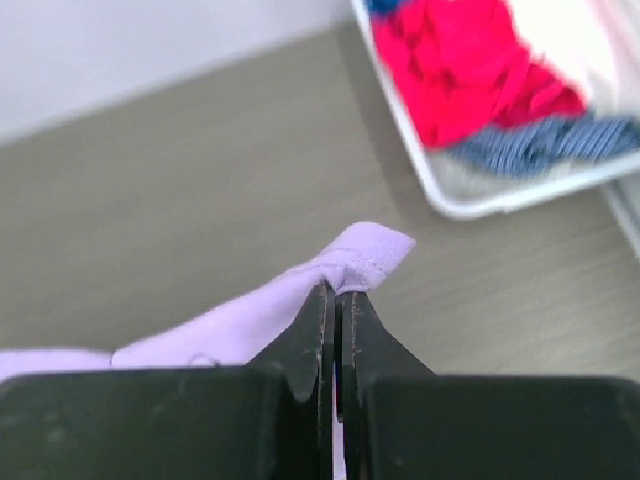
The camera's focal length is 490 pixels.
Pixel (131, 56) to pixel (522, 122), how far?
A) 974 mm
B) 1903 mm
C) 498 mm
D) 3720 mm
C
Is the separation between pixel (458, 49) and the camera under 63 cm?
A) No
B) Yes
B
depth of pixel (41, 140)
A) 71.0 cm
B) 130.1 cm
A
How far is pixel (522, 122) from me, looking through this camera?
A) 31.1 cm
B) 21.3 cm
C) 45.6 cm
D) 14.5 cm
C
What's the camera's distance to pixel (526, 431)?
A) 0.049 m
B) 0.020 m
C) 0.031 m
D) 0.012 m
C
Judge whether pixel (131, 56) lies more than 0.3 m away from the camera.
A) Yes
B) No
A
